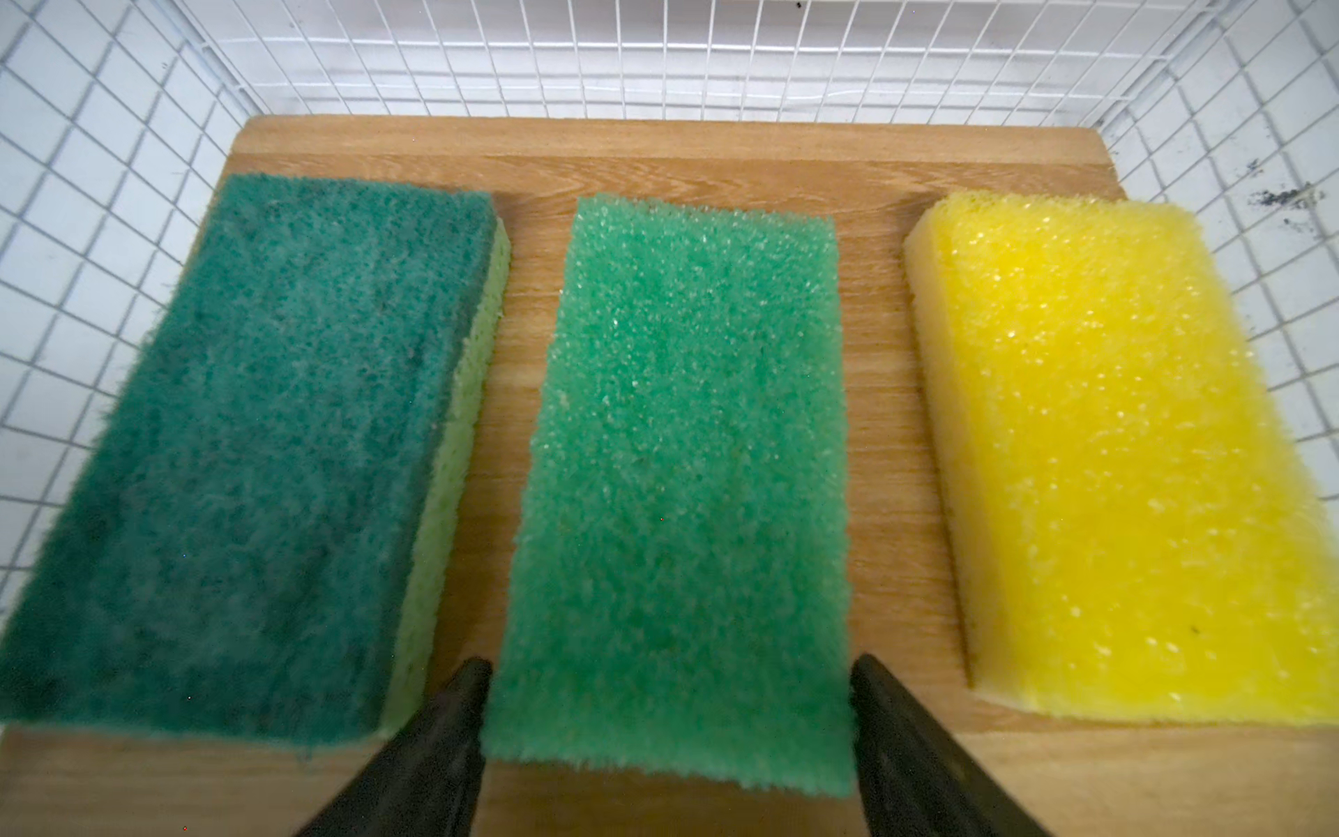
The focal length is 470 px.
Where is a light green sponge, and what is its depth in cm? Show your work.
Location: (682, 449)
Endpoints: (667, 774), (733, 210)
Span in pixels = √((733 − 667)² + (774 − 210)²) = 568 px
Physical span ≈ 11.5 cm
Distance = focal length × physical span ÷ span in pixels = 470 × 11.5 ÷ 568 = 9.5 cm
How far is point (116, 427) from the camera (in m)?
0.097
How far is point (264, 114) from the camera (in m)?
0.157
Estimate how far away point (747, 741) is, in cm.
8.2
